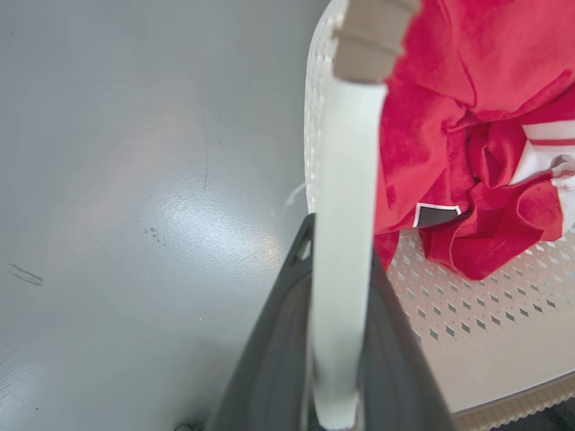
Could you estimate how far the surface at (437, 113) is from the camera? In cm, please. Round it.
12 centimeters.
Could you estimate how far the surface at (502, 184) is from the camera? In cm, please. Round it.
16 centimeters.
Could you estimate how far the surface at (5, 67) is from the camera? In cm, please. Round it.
16 centimeters.
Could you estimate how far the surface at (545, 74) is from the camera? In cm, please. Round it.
12 centimeters.
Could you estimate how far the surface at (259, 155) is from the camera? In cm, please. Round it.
21 centimeters.
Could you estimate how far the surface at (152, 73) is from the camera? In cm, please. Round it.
18 centimeters.
